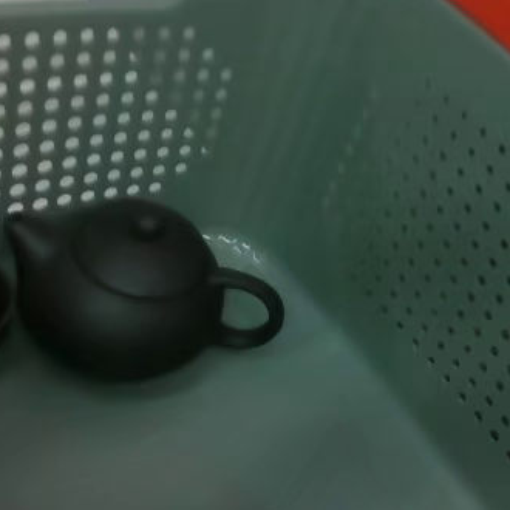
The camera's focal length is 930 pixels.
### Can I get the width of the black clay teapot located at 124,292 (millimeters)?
88 millimeters

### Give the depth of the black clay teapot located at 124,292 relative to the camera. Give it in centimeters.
34.6 centimeters

